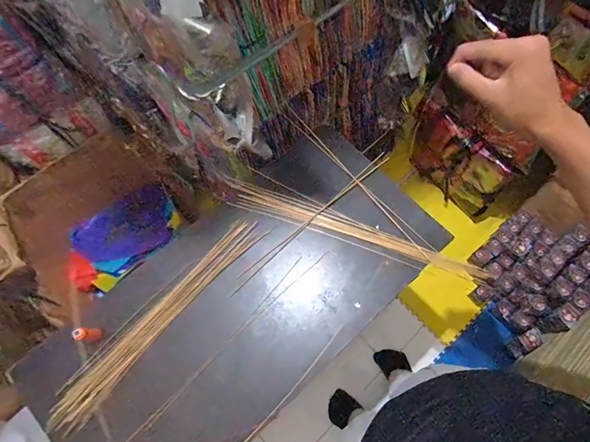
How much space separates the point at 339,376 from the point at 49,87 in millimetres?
1430

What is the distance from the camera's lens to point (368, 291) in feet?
2.289

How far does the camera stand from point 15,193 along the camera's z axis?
4.151ft

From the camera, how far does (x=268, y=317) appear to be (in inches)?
28.20

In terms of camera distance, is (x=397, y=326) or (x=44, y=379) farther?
(x=397, y=326)

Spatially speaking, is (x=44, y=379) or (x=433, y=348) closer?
(x=44, y=379)

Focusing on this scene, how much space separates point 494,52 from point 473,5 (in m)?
0.674

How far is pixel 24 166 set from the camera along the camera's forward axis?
150.3 centimetres

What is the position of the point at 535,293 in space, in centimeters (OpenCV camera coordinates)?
(85.6, 26.0, 116.3)

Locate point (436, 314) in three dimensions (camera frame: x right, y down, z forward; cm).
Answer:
(56.8, 37.8, 135.8)

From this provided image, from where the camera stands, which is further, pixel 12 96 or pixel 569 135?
pixel 12 96

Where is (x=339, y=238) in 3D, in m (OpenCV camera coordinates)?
(0.096, 0.039, 0.744)

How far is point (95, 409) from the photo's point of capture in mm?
681

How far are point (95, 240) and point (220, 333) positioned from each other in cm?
83.2

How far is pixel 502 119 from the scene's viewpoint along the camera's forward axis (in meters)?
0.406

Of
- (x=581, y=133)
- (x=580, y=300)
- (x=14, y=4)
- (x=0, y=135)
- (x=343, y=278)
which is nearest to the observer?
(x=581, y=133)

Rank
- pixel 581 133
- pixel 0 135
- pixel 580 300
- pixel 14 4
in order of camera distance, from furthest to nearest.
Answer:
pixel 0 135 → pixel 14 4 → pixel 580 300 → pixel 581 133

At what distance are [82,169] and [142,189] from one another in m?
0.198

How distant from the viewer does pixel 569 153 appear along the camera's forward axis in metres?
0.368

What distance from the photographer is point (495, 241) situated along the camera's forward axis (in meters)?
1.288

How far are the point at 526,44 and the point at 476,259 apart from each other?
1.125 metres

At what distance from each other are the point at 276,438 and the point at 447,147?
4.070ft

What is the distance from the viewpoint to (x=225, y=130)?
0.852m
